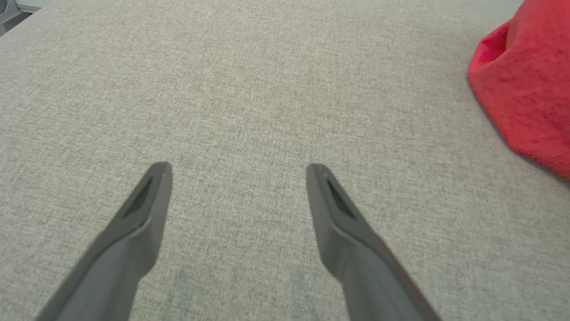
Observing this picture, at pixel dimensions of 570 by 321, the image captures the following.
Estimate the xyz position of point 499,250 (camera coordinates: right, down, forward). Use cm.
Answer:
(9.5, 4.0, 16.6)

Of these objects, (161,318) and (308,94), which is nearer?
(161,318)

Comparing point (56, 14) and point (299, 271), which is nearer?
point (299, 271)

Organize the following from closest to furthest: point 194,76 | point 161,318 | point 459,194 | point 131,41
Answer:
point 161,318
point 459,194
point 194,76
point 131,41

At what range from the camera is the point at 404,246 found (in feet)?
0.525

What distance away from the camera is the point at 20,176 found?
151 millimetres

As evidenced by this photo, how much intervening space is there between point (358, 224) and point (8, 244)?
14.7cm

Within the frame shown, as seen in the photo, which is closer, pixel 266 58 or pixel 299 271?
pixel 299 271

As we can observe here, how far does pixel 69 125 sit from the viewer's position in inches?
6.87

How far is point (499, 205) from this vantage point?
0.593 ft

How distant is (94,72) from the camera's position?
20.7 cm

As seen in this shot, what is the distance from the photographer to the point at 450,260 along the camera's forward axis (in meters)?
0.159

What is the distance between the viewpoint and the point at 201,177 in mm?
165

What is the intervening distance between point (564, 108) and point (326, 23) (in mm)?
164

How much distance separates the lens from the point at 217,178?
0.166 metres

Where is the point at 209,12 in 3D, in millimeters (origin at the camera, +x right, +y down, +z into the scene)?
(-62, -124, 272)

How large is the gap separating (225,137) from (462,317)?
13.2 centimetres

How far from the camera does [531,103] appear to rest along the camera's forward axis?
0.199 meters

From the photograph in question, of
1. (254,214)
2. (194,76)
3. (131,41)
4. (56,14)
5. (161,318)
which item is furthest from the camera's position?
(56,14)

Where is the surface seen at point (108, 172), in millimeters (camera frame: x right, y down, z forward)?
(-88, 6, 159)

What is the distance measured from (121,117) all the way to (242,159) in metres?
0.076

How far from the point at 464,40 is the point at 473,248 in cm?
18.9

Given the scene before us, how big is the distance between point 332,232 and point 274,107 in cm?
13.0
